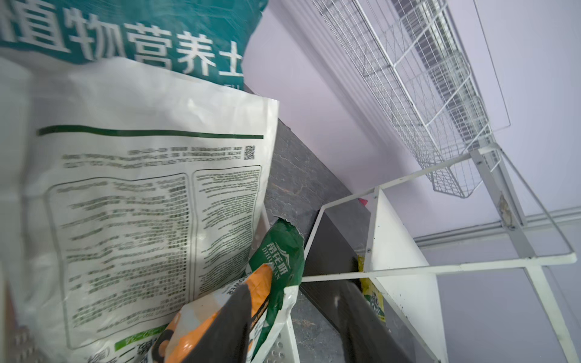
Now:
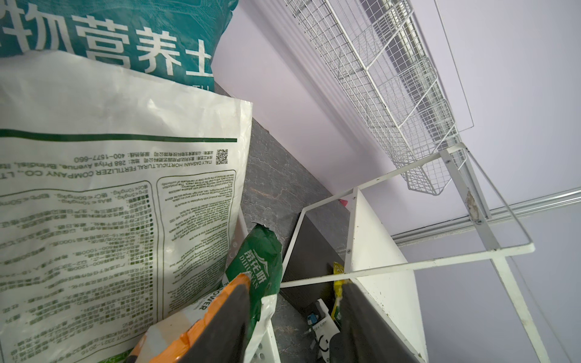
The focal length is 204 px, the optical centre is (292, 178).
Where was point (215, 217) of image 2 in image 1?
[241, 209]
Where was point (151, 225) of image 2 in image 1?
[186, 213]
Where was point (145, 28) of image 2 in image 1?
[185, 32]
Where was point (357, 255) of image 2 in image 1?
[377, 255]
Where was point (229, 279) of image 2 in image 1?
[252, 269]
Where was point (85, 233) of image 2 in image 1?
[133, 218]
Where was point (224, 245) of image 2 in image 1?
[248, 236]
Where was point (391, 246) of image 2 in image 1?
[413, 248]
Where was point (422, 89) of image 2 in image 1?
[453, 86]
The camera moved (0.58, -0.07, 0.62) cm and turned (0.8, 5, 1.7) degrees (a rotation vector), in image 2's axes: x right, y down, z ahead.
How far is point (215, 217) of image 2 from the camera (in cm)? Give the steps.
Match in image 1: (241, 209)
Lens distortion: small
Without the rotation = (241, 209) rotated by (-0.8, -5, -1.7) degrees = (222, 215)
Parallax in x = 222 − 215 = 7 px, too small to triangulate
Estimated depth ≈ 21.4 cm
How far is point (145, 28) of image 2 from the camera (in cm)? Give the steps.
Match in image 1: (185, 32)
Lens distortion: small, but non-square pixels can throw off triangulation
Estimated depth ≈ 15.6 cm
